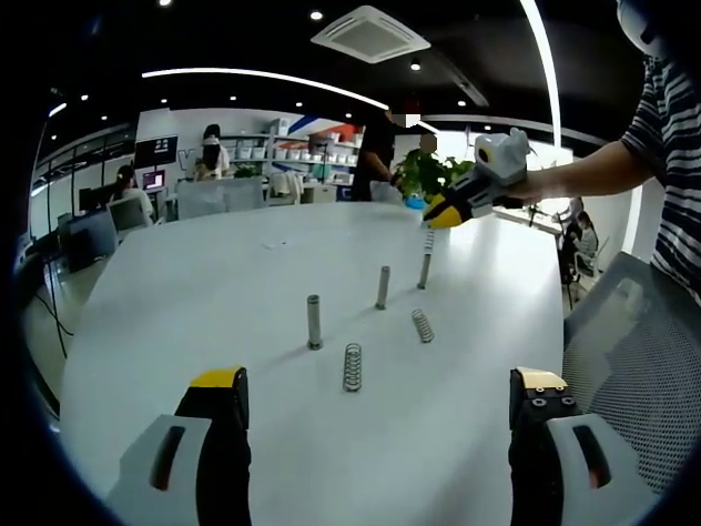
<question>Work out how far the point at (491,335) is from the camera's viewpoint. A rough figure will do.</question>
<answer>Close to 25 cm.</answer>
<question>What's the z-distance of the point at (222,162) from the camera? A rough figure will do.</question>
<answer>It's roughly 199 cm from the lens.</answer>
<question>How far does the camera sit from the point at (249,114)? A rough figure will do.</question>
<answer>364 cm, roughly.</answer>
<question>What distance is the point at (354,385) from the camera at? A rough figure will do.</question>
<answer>That's 18 cm.</answer>
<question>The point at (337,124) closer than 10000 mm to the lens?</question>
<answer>yes</answer>
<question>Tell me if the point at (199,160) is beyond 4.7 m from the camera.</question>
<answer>no</answer>
